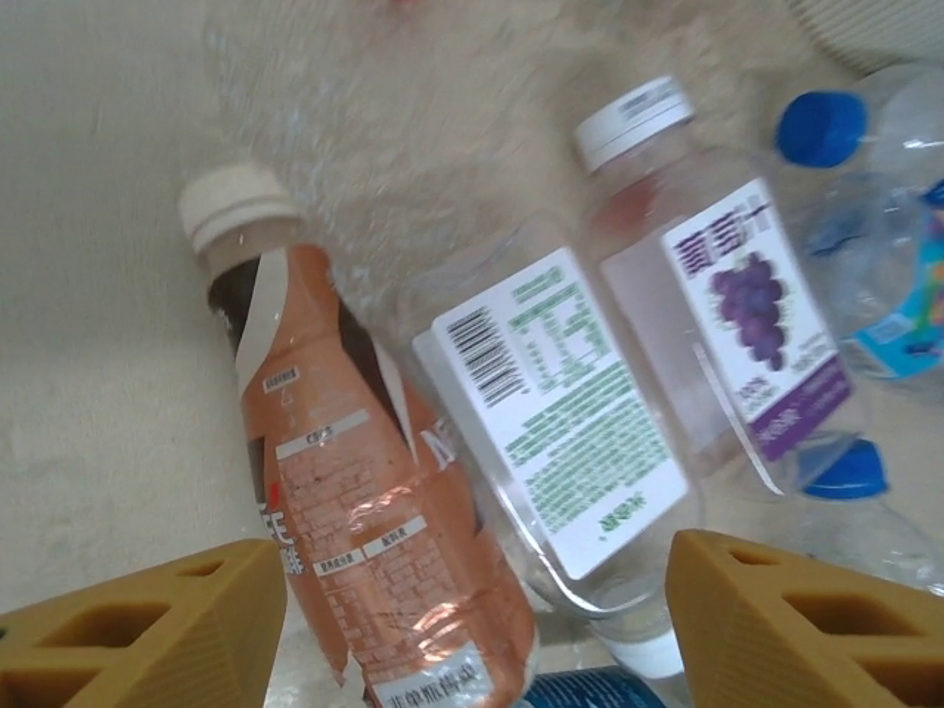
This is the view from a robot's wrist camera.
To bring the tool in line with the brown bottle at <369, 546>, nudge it left.
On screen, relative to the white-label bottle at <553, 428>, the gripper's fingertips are lower.
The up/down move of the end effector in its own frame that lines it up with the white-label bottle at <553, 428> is 2.8 cm down.
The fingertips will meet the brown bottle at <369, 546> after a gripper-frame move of 2.5 cm to the left, 3.6 cm down and 3.9 cm forward.
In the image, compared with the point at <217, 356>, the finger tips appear lower.
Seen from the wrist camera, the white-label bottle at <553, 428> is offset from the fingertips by 2.6 cm to the right.
